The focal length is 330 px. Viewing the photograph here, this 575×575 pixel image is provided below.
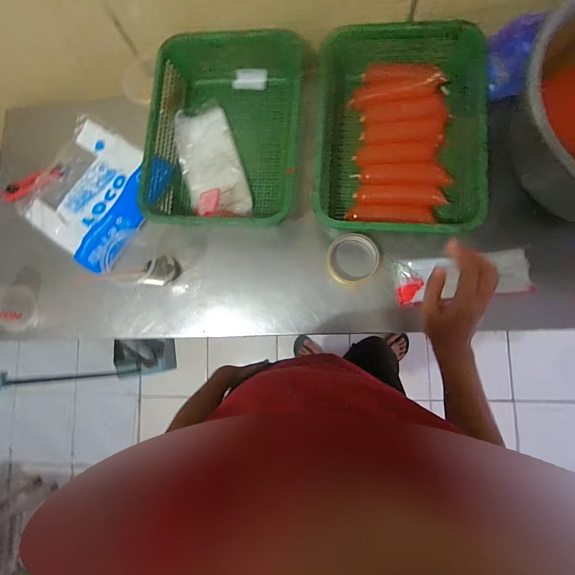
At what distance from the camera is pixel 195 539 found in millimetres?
323

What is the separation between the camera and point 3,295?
62.8 centimetres

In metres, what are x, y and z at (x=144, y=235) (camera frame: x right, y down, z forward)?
(-0.271, -0.098, 0.631)

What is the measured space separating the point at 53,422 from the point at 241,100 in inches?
57.37

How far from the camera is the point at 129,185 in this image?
64.3 centimetres

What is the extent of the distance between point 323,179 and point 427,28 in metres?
0.28

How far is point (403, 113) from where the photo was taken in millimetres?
580

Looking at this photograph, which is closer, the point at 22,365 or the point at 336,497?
the point at 336,497

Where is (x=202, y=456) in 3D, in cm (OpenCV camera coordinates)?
(-9.0, 17.8, 35.2)

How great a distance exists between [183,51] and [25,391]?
1.37 m

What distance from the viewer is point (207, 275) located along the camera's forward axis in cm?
63.2

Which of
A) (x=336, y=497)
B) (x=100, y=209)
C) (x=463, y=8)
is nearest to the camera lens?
(x=336, y=497)

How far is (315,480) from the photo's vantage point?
36.9 cm

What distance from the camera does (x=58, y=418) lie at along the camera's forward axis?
1371 millimetres

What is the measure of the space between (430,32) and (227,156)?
0.40 m

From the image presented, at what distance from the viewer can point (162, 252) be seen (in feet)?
2.04

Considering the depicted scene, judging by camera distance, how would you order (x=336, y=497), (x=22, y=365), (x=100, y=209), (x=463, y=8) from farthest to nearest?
1. (x=22, y=365)
2. (x=100, y=209)
3. (x=463, y=8)
4. (x=336, y=497)

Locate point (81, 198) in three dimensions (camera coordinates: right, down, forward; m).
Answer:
(-0.405, -0.176, 0.658)

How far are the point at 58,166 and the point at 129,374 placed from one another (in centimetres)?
93.5

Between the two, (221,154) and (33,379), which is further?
(33,379)

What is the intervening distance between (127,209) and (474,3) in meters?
0.67

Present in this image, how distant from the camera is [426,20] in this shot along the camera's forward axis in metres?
0.54

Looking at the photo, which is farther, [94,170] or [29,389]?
[29,389]
